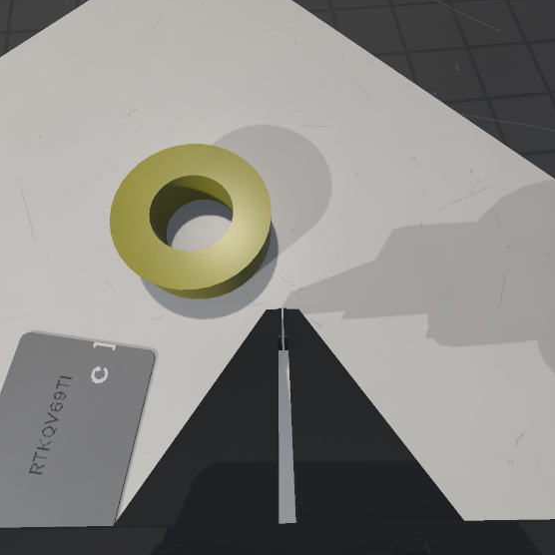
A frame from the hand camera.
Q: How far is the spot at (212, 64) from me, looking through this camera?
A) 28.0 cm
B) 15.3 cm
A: B
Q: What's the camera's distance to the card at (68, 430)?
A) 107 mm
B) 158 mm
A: A
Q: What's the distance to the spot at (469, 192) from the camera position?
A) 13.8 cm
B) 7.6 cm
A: A
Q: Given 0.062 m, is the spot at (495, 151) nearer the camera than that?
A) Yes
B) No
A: B
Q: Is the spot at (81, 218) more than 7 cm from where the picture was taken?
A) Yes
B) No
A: A
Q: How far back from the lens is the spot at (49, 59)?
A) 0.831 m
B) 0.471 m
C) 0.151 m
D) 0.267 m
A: C
